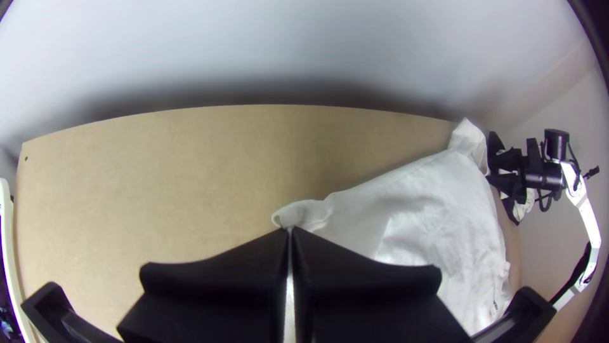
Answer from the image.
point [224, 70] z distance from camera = 30.8 cm.
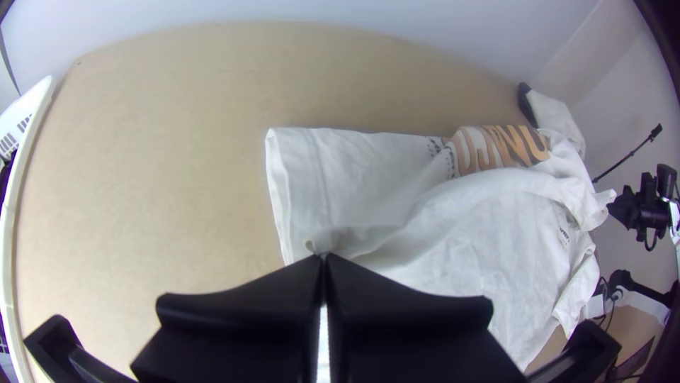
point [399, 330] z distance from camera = 3.9 cm.
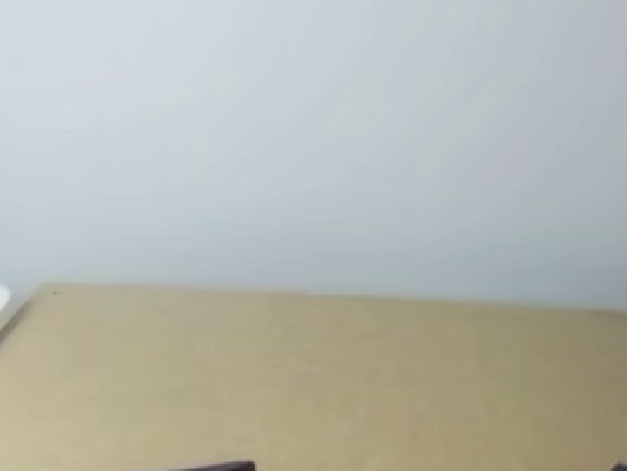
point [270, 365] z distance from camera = 44.3 cm.
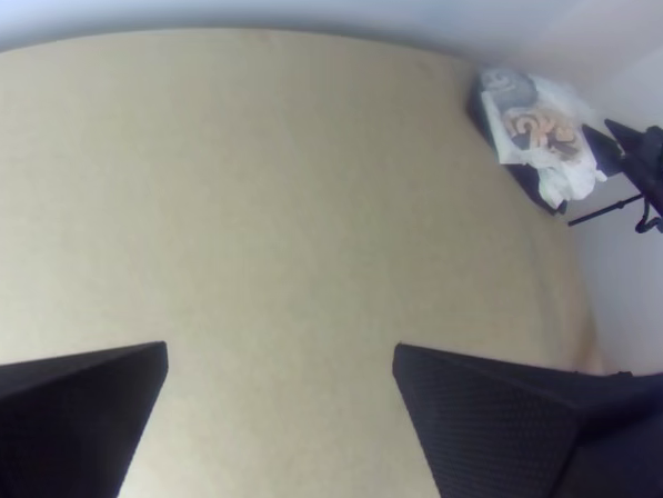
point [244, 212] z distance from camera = 34.2 cm.
